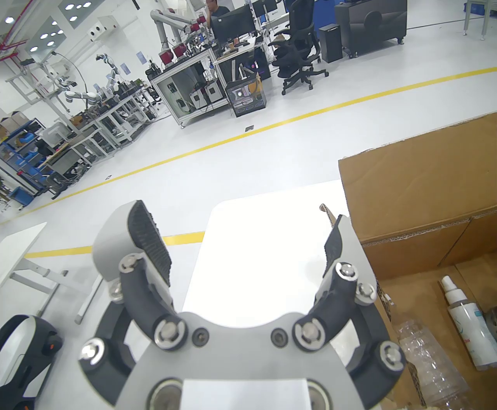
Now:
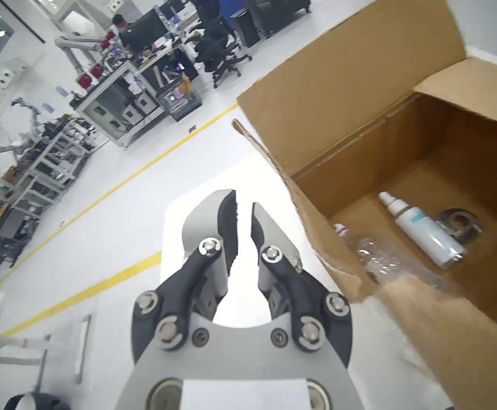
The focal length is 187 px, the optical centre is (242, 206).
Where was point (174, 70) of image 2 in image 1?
[249, 67]
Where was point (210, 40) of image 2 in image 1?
[292, 48]
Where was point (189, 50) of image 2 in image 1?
[268, 50]
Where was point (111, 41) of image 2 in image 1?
[200, 25]
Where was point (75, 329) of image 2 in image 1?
[92, 275]
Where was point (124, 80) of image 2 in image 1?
[201, 65]
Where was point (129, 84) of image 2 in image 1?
[204, 70]
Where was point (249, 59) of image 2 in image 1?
[325, 74]
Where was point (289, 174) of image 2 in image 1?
[360, 238]
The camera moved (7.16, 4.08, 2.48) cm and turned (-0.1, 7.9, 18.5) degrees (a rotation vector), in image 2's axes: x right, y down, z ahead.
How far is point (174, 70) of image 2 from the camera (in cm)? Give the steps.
Match in image 1: (249, 67)
Lens distortion: too large to triangulate
Estimated depth ≈ 317.8 cm
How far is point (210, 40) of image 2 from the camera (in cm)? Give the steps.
Match in image 1: (292, 48)
Lens distortion: too large to triangulate
Estimated depth ≈ 220.0 cm
